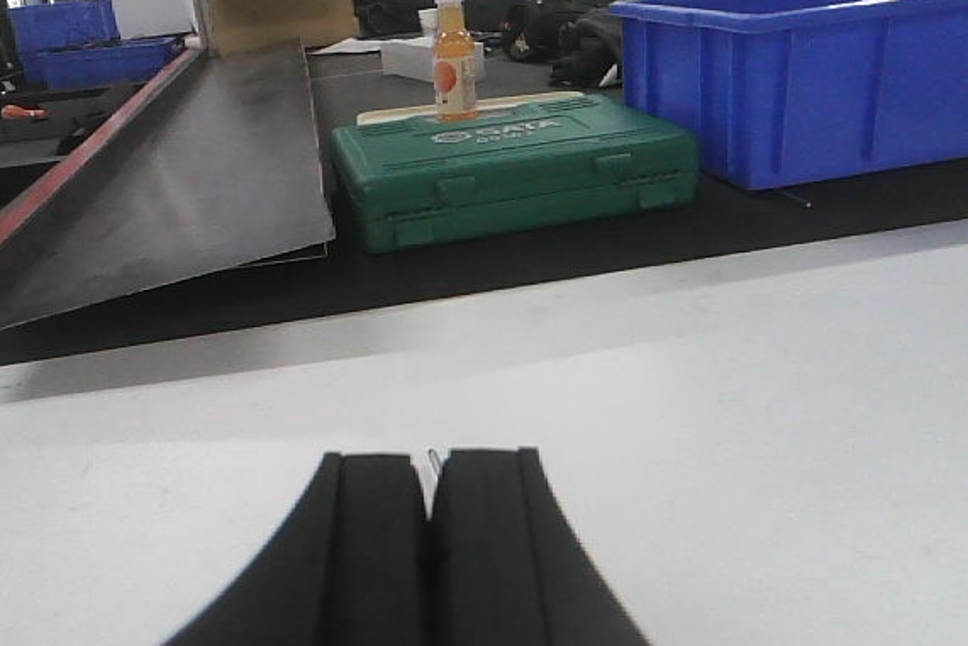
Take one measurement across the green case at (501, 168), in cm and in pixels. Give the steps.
True size ≈ 33.6 cm
Edge pixels: (349, 191), (694, 141)
Apparent size = sqrt((694 - 349)^2 + (191 - 141)^2) = 349 px
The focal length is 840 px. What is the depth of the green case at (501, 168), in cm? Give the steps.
Distance = focal length * true size / apparent size = 840 * 33.6 / 349 = 80.9 cm
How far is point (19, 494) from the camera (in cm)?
54.0
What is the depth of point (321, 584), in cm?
8.7
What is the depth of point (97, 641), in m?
0.415
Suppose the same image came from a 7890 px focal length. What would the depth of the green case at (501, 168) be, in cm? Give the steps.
Distance = focal length * true size / apparent size = 7890 * 33.6 / 349 = 759.6 cm
